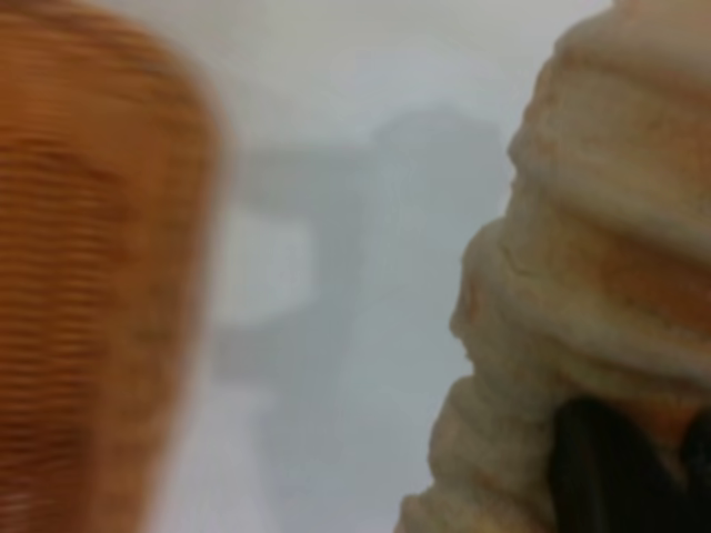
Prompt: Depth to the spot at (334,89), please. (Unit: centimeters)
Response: Roughly 29.5 cm from the viewpoint.

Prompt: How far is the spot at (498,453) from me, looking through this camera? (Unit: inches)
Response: 4.3 in from the camera.

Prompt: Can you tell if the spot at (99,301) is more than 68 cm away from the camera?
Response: no

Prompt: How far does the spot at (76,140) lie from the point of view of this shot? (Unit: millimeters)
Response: 276 mm.

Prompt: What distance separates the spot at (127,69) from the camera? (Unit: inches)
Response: 11.0 in from the camera.

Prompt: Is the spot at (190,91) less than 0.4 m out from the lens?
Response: yes

